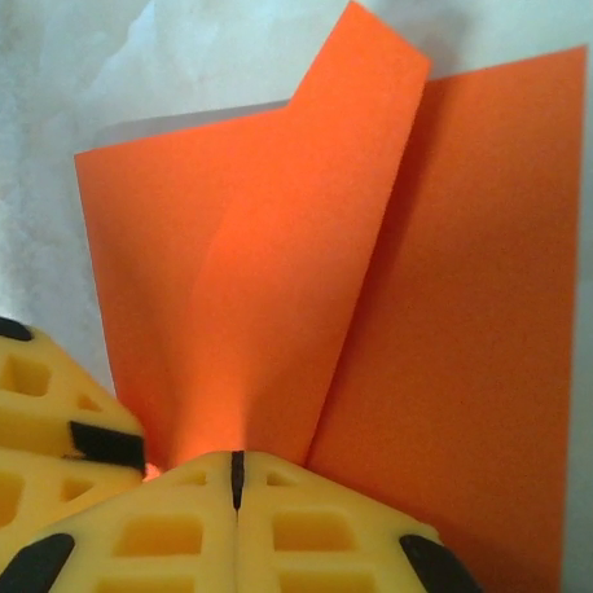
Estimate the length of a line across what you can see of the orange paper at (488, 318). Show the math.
Actual size ~ 2.6 cm
Endpoints: (357, 312), (571, 322)
Size in the image = sqrt((571 - 357)**2 + (322 - 312)**2) = 214 px
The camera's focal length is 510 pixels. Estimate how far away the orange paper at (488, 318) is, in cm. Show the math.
Distance from the camera = focal length * actual size / size in the image = 510 * 2.6 / 214 = 6.2 cm
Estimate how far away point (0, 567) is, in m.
0.07
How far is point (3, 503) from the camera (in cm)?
8.9
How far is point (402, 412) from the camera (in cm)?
6.9
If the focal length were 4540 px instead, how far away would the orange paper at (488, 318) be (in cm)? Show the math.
Distance from the camera = focal length * actual size / size in the image = 4540 * 2.6 / 214 = 55.2 cm
